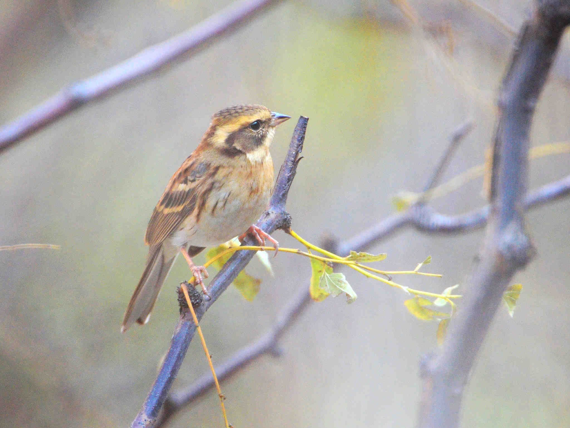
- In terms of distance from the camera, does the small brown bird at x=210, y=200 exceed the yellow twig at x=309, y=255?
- yes
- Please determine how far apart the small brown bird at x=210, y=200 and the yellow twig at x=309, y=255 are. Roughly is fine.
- about 139 millimeters
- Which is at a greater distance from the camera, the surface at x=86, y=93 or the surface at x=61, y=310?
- the surface at x=61, y=310
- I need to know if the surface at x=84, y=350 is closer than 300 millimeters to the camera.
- no
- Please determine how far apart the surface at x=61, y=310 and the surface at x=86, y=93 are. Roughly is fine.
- about 223 millimeters
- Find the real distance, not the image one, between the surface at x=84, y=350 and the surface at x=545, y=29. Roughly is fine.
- about 449 millimeters
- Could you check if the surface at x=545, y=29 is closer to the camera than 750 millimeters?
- yes
